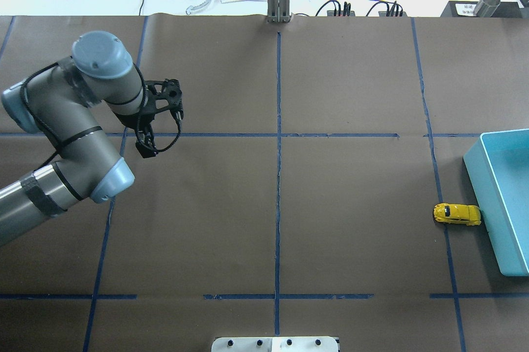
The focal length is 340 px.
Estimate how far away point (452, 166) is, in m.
0.865
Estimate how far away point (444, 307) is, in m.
0.752
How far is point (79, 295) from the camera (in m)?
0.753
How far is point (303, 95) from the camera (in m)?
0.941
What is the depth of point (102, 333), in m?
0.728
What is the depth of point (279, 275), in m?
0.773
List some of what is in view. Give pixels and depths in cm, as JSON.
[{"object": "aluminium frame post", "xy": [277, 11], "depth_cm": 99.0}]
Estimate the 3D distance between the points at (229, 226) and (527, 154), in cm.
77.6
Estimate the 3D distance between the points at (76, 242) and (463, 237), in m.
0.903
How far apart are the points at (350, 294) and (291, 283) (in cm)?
13.4
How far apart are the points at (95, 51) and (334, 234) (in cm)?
59.0
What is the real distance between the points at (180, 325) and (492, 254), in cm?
72.0
